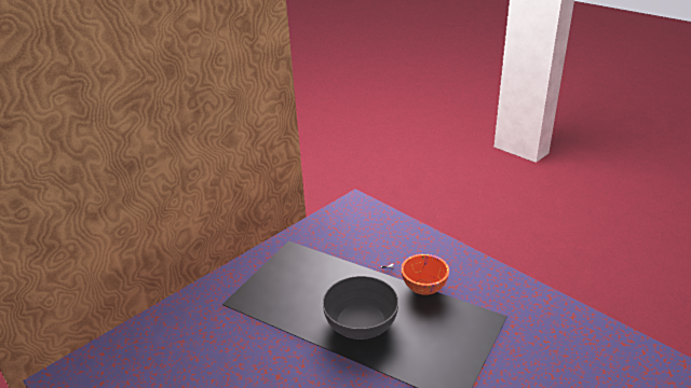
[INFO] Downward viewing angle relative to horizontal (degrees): 33
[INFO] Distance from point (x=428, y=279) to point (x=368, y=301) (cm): 12.3
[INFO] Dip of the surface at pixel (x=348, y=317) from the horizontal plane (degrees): 0
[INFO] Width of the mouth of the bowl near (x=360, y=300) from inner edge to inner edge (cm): 12.3
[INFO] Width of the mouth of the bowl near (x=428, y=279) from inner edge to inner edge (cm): 7.7
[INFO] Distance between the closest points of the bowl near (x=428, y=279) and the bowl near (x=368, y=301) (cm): 3.6
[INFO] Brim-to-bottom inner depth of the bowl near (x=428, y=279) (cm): 4.0
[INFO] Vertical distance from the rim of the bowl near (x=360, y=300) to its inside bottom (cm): 4.5
